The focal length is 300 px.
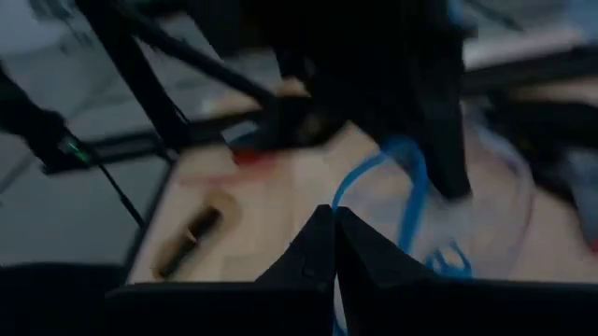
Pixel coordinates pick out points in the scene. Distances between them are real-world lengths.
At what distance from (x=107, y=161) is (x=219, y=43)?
0.550 meters

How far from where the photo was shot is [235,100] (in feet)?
2.094

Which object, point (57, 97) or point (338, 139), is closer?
point (338, 139)

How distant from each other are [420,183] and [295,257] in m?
0.085

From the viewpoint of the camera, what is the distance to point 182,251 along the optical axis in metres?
0.359

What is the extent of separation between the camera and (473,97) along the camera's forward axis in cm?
47.5

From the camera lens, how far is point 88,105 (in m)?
2.666

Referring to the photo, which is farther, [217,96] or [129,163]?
[217,96]

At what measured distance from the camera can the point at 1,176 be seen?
1976 mm

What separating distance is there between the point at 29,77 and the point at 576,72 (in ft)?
16.424

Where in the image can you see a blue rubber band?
[397, 187]

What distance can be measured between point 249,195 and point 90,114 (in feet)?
8.945

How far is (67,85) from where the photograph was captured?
10.443 feet

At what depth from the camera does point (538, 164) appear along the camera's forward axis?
1.132 feet

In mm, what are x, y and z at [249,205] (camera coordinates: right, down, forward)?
(-69, 49, 411)

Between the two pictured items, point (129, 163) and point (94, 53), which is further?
point (94, 53)

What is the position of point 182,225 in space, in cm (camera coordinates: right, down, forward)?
(-15.5, 7.3, 39.7)

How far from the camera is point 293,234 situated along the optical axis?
363 millimetres
